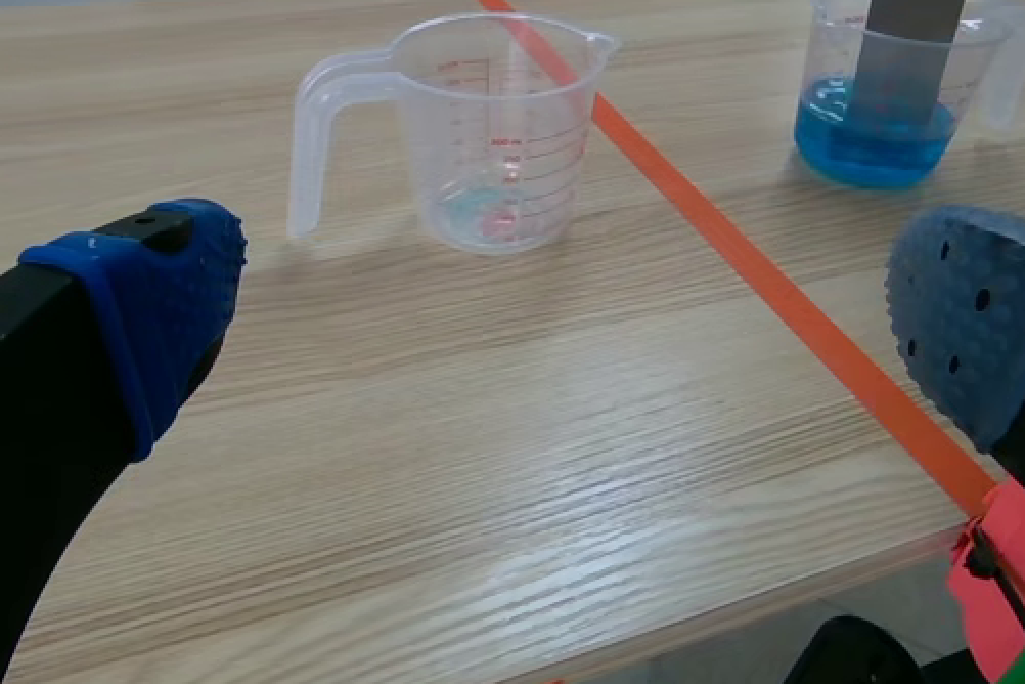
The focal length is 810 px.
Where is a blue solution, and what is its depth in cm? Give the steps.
Pixel: (866, 152)
Opposite edges: (798, 117), (940, 157)
Apparent size = √((940 - 798)² + (157 - 117)²) = 148 px
True size ≈ 7.2 cm
Depth = focal length · true size / apparent size = 810 · 7.2 / 148 = 39.4 cm
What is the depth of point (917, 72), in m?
0.37
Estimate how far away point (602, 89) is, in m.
0.52
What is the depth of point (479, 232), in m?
0.35
